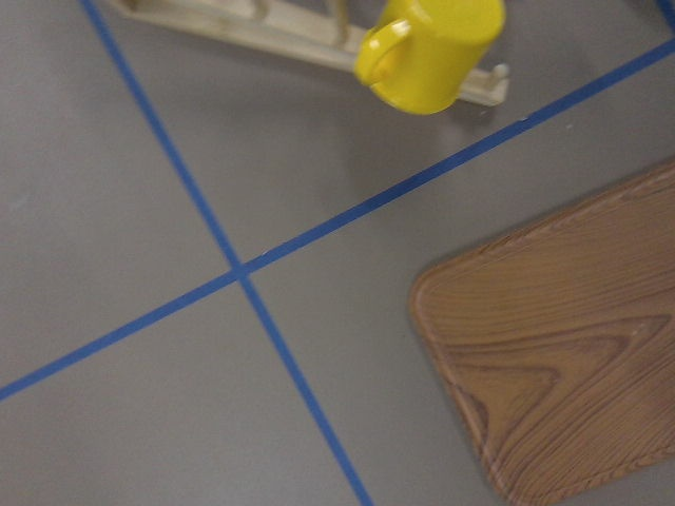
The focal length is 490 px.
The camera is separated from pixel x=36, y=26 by 16.1in.
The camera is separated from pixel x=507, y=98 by 15.3in.
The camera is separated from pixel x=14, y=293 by 16.8in.
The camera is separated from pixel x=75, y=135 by 16.3in.
